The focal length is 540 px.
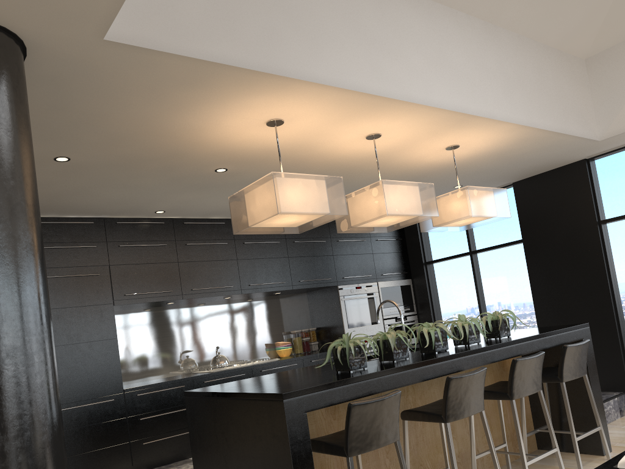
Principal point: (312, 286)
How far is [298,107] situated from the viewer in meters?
3.37

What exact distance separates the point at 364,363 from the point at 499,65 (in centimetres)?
271

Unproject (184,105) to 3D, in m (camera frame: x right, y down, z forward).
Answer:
(-0.74, -1.04, 3.12)

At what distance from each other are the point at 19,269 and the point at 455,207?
3.30 m

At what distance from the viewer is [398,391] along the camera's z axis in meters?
2.93

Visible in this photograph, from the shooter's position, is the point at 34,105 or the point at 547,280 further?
the point at 547,280

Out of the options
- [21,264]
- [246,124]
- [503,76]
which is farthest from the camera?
[503,76]

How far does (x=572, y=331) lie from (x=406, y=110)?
7.31 feet

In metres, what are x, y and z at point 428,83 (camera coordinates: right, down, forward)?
(0.80, -1.39, 3.70)

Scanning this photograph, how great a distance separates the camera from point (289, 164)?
4515 mm

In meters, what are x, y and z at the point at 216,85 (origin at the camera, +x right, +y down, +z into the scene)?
(-0.52, -1.09, 2.92)

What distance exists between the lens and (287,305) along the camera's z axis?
7.33 metres

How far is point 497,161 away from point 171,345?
4.09 meters

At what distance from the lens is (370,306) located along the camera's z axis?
288 inches

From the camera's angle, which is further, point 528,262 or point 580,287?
point 528,262

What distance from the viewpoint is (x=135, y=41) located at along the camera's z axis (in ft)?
8.00

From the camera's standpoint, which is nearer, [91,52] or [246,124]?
[91,52]

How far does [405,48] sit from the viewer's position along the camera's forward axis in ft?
11.8

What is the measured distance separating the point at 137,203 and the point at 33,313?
122 inches

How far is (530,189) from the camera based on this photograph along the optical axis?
6334 millimetres

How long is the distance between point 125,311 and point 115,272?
32.3 inches

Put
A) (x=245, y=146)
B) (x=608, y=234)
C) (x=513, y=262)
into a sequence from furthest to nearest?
(x=513, y=262), (x=608, y=234), (x=245, y=146)

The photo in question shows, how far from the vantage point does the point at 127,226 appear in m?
5.45
